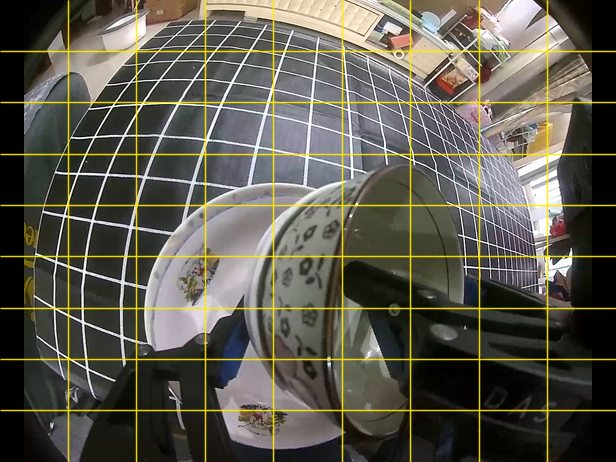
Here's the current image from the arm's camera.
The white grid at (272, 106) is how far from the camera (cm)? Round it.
21

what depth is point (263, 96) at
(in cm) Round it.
21

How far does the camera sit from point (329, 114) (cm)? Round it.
23

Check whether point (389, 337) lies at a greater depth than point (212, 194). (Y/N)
N

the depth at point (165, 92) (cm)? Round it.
17

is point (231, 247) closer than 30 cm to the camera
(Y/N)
Y

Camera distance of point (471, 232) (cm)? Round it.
29

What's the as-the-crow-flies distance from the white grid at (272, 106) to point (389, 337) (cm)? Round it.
24

